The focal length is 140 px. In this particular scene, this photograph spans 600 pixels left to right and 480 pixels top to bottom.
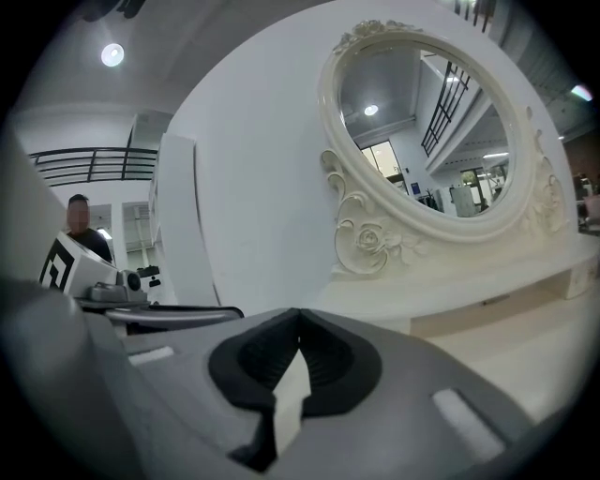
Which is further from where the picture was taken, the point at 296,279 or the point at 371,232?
the point at 296,279

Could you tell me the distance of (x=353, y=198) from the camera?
0.290m

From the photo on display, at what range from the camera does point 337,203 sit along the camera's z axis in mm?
356

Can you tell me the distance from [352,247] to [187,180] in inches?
42.42

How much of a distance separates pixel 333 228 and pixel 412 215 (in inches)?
7.56

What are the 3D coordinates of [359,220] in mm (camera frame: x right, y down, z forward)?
(132, -45, 302)

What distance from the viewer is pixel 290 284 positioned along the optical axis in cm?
47.9

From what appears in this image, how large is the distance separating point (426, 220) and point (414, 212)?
28 millimetres

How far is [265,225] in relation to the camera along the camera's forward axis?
19.81 inches

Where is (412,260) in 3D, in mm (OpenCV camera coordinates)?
(236, 41, 250)

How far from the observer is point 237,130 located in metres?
0.533

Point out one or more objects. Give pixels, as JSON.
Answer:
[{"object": "small dark handle", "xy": [496, 301]}]

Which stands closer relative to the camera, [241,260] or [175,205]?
[241,260]

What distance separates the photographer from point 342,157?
0.285 m

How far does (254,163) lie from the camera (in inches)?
19.56

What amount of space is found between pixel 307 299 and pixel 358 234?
28.1cm

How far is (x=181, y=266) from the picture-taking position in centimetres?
68.0

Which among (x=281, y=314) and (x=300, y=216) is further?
(x=300, y=216)
